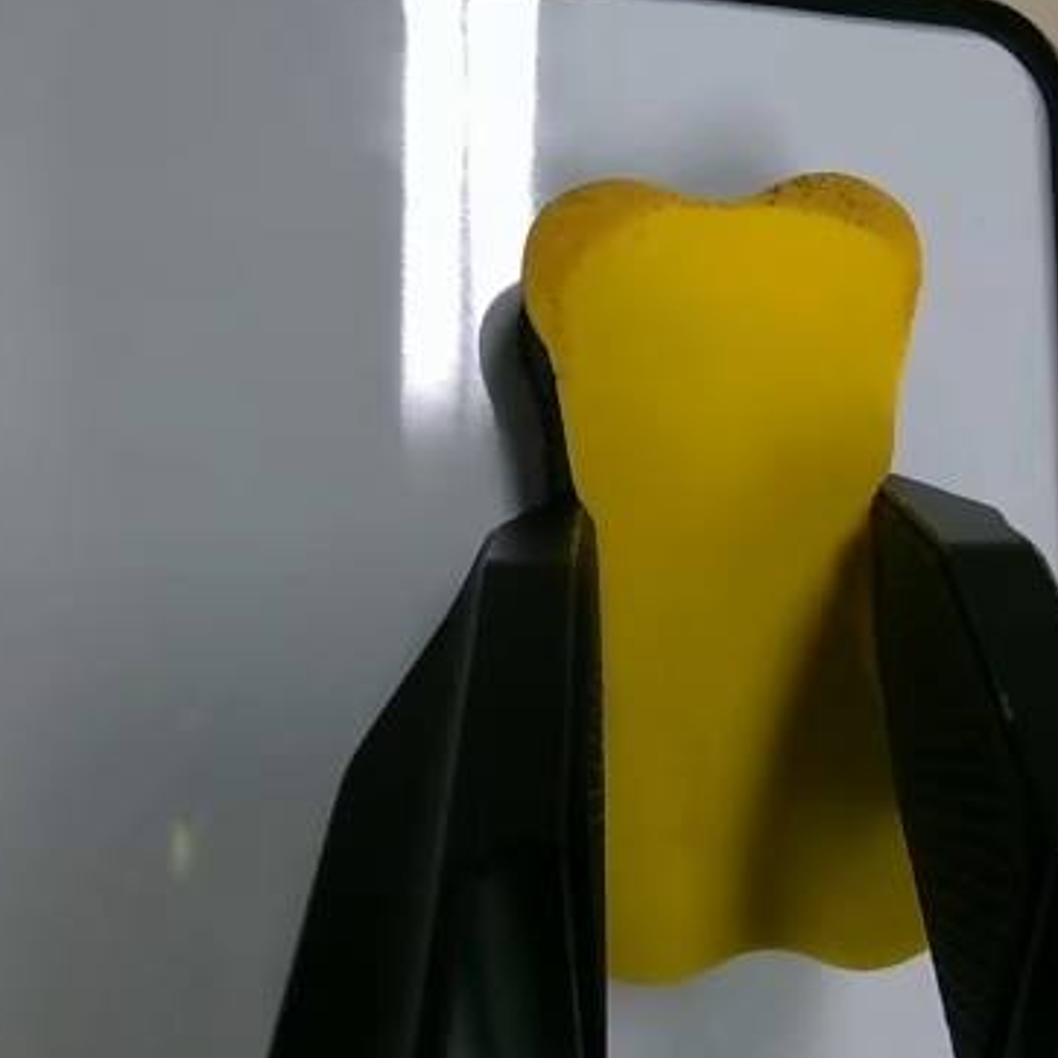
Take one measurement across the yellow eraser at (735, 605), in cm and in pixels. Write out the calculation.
Physical size: about 6.3 cm
Endpoints: (719, 201), (750, 954)
Size in pixels = sqrt((750 - 719)^2 + (954 - 201)^2) = 754 px
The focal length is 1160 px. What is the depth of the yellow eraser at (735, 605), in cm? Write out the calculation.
Depth = focal length * physical size / size in pixels = 1160 * 6.3 / 754 = 9.7 cm
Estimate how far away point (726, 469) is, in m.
0.09
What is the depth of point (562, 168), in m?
0.12
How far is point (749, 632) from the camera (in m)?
0.10
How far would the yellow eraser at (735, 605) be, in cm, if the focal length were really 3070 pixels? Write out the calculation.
Depth = focal length * physical size / size in pixels = 3070 * 6.3 / 754 = 25.7 cm
